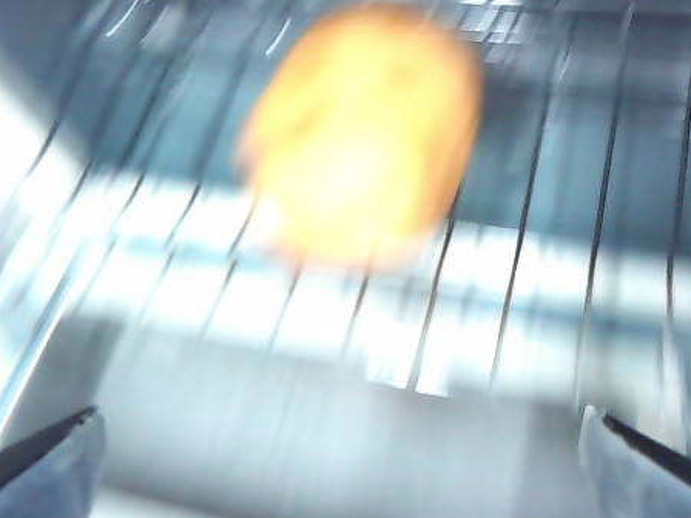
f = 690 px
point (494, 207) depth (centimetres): 26.1
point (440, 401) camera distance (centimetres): 27.5
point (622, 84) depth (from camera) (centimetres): 26.7
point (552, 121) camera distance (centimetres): 26.7
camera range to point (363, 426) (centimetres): 27.7
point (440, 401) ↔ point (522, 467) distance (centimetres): 4.0
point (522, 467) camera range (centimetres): 26.0
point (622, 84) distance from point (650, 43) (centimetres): 2.1
